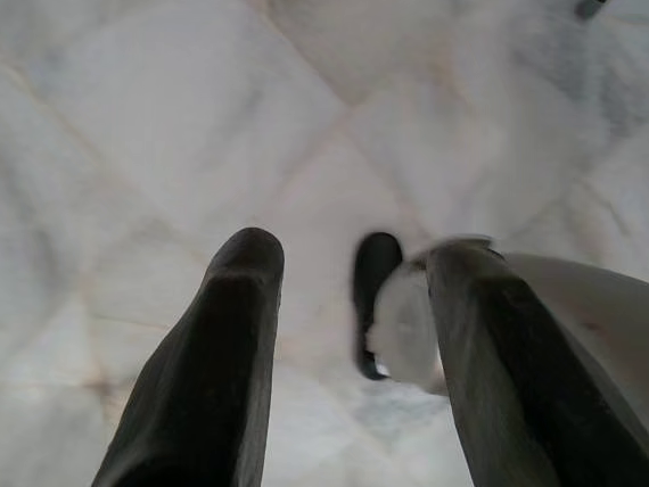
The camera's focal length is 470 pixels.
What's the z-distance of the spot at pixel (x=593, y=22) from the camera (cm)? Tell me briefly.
The spot at pixel (x=593, y=22) lies at roughly 61.6cm from the camera.
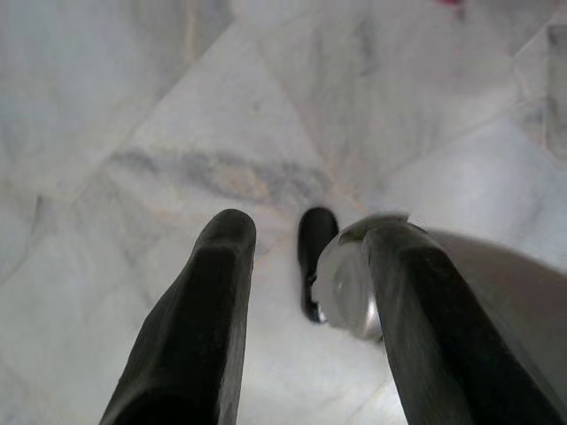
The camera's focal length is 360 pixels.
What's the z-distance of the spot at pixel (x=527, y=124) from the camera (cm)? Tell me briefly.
The spot at pixel (x=527, y=124) lies at roughly 61.9cm from the camera.
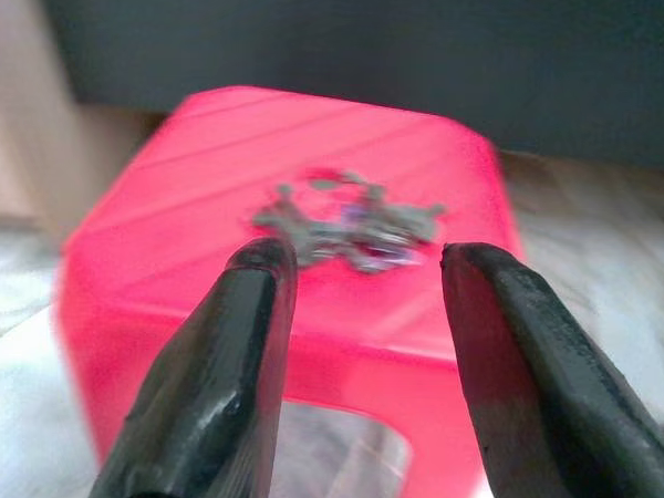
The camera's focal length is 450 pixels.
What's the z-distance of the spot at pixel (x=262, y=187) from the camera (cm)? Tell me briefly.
The spot at pixel (x=262, y=187) lies at roughly 27.8cm from the camera.
